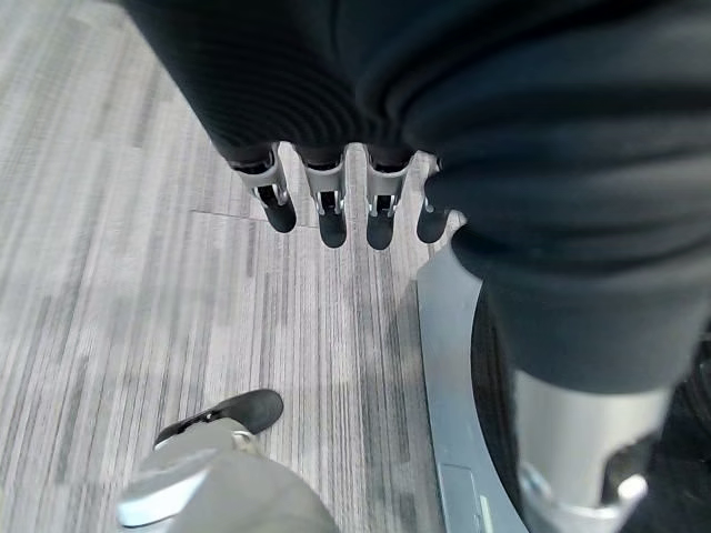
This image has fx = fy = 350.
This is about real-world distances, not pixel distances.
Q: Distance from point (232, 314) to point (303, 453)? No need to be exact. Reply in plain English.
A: It's about 26 centimeters.
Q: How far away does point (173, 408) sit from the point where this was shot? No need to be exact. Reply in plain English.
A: I'd say 53 centimeters.
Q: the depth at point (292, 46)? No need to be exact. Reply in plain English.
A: It's 6 centimeters away.
